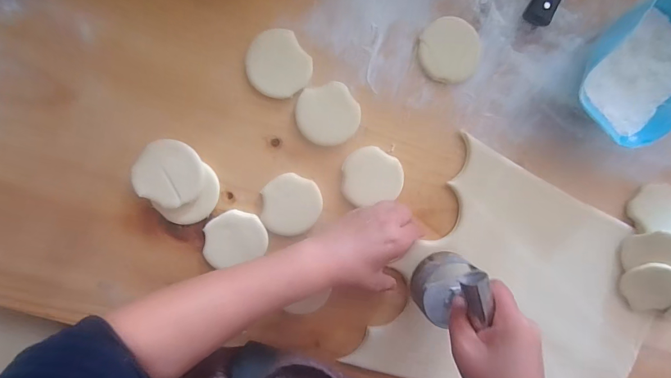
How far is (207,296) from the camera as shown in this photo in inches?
12.59

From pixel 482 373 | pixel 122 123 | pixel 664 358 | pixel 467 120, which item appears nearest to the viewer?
pixel 482 373

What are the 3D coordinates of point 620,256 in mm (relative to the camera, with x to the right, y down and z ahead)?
(358, 85, 480)

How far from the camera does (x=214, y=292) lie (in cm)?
32.4

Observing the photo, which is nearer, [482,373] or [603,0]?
[482,373]

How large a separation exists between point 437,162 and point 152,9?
363mm

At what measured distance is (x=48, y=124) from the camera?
0.401 meters

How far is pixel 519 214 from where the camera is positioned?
0.468 m

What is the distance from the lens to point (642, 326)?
49.2 centimetres

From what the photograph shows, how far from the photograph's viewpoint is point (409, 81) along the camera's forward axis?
45.0cm

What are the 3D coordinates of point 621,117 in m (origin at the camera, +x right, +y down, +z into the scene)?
(0.326, -0.082, 0.434)

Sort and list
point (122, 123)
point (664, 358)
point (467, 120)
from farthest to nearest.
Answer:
point (664, 358) > point (467, 120) > point (122, 123)

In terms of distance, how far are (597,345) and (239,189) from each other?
505 mm

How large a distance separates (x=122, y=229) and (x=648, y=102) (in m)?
0.630

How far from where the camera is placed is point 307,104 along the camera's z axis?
0.431 meters

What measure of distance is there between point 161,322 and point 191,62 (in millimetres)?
275

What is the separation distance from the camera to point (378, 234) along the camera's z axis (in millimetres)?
388

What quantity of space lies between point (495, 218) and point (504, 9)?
24.9 centimetres

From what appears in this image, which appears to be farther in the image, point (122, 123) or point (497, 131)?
point (497, 131)

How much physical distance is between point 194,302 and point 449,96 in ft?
1.160

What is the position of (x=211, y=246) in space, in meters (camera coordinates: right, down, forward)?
(-0.139, 0.064, 0.427)

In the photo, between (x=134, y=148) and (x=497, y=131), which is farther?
(x=497, y=131)

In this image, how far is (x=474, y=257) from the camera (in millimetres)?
472
